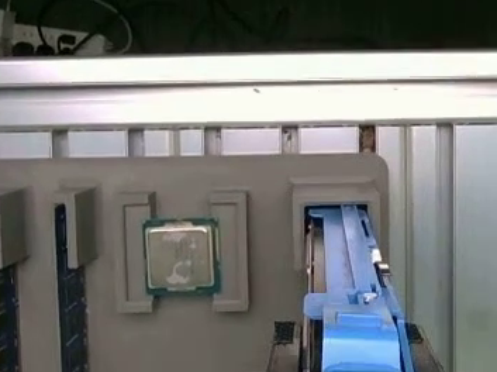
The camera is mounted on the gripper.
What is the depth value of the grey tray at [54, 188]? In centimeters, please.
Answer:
That's 27.7 cm.
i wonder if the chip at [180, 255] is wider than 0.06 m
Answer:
no
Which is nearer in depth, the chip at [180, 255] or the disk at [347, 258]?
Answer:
The disk is closer to the camera.
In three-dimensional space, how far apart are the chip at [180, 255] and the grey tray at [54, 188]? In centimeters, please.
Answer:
7.3 cm or so.
